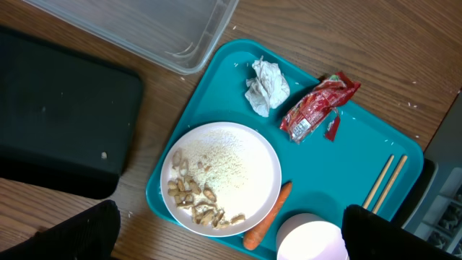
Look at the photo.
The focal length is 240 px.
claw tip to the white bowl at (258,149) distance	0.275 m.
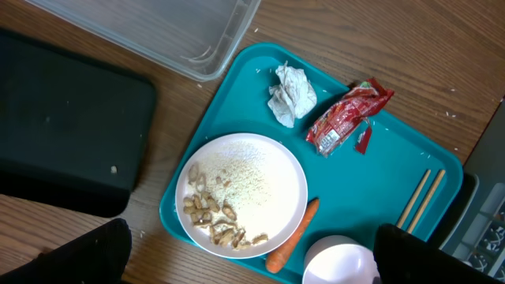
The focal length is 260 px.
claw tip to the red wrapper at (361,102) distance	0.311 m.
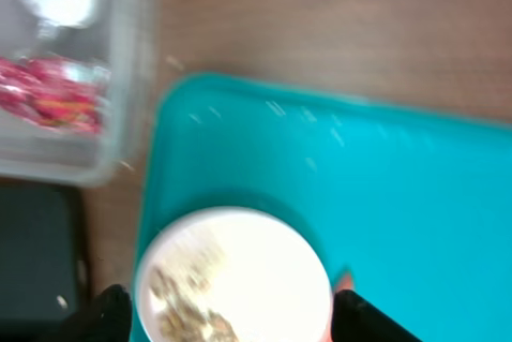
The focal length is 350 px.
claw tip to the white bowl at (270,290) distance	0.261 m.
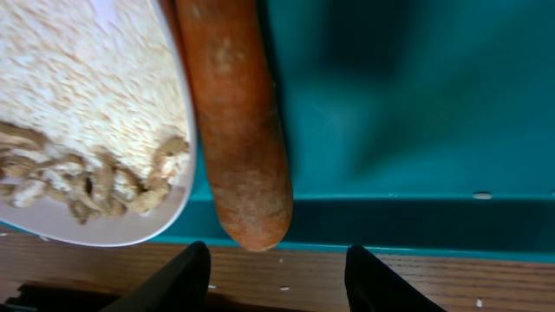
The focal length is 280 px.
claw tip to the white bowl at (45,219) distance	0.136 m.
